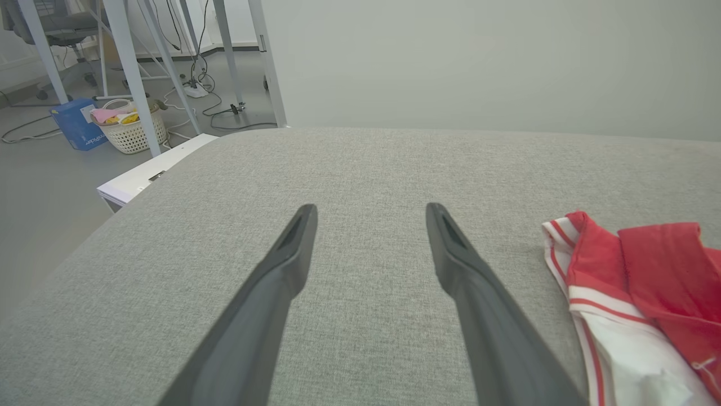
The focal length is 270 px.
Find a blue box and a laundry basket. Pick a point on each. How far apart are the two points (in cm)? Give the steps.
Blue box: pixel (83, 134), depth: about 124.3 cm
Laundry basket: pixel (126, 136), depth: about 115.6 cm
Gap across the image: about 30.1 cm
Depth gap = 124.3 - 115.6 = 8.7 cm
Distance = sqrt(gap across the image^2 + depth gap^2) = sqrt(30.1^2 + 8.7^2) = 31.3 cm
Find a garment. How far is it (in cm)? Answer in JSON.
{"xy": [639, 373], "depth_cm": 13.1}
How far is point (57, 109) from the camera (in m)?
1.16
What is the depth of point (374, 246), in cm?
22.8
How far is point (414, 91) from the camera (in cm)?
60.6
